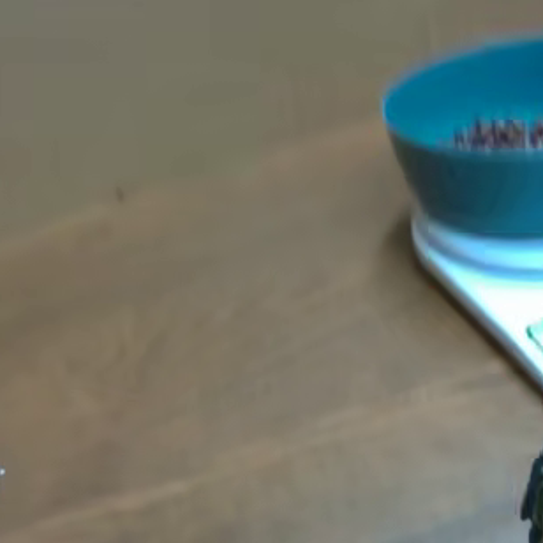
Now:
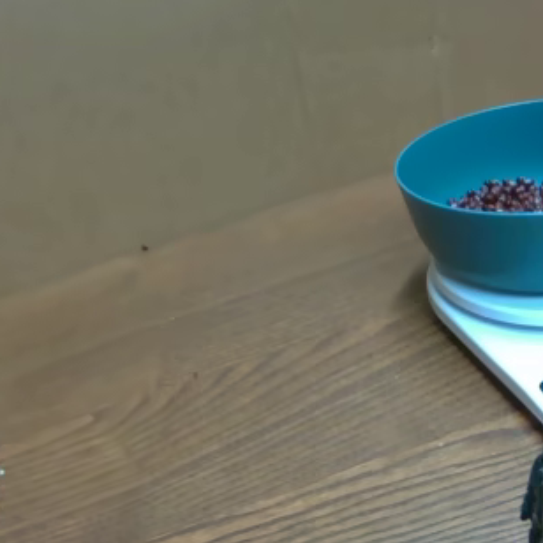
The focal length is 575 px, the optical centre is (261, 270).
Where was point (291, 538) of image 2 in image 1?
[271, 486]
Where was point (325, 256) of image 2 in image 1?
[307, 203]
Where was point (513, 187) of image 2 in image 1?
[503, 127]
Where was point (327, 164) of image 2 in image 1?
[310, 109]
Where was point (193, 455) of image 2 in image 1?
[170, 405]
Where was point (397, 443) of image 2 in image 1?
[379, 390]
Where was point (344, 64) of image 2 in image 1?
[329, 1]
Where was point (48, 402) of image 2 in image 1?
[22, 354]
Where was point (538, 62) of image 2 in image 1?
[530, 2]
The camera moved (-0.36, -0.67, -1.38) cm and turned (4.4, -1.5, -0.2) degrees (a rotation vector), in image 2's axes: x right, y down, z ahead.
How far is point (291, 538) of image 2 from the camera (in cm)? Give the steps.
In image 1: (271, 486)
Lens distortion: small
Corrected for the turn = (271, 486) rotated by (-4.4, 1.5, 0.2) degrees = (286, 538)
Parallax in x = 286 - 291 = -5 px, too small to triangulate
Estimated depth ~ 27.4 cm
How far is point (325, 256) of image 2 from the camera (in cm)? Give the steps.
In image 1: (307, 203)
Lens distortion: small
Corrected for the turn = (307, 203) rotated by (-4.4, 1.5, 0.2) degrees = (322, 248)
Parallax in y = 248 - 256 = -8 px, too small to triangulate
Estimated depth ~ 50.2 cm
